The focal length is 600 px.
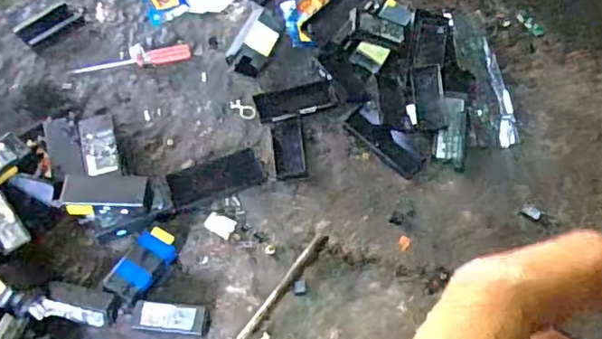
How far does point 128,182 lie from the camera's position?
815 mm

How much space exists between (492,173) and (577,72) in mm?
260

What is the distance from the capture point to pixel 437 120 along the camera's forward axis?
880 mm

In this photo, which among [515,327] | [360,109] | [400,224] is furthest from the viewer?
[360,109]

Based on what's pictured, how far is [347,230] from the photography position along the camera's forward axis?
0.810 metres

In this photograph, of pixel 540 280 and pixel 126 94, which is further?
pixel 126 94

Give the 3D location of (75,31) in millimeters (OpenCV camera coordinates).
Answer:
(-364, -226, 982)

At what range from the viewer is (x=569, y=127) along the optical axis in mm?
901

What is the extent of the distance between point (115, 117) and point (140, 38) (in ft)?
0.549

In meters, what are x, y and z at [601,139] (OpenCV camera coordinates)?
(0.461, -0.046, 0.892)

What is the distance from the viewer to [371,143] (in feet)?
2.882

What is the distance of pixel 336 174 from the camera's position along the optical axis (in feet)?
2.798

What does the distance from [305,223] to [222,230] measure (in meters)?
0.111

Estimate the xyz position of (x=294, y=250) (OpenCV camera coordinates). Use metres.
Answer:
(-0.007, 0.107, 0.795)

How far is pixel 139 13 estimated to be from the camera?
101.0 centimetres

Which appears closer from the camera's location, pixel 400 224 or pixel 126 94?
pixel 400 224

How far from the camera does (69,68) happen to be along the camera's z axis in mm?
941

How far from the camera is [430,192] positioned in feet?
2.770

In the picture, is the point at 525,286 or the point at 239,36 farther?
the point at 239,36

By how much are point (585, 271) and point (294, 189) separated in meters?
0.718

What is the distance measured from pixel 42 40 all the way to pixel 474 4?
0.732m

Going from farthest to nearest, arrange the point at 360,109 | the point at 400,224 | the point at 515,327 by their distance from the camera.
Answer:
the point at 360,109
the point at 400,224
the point at 515,327

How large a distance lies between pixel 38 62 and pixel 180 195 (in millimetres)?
343
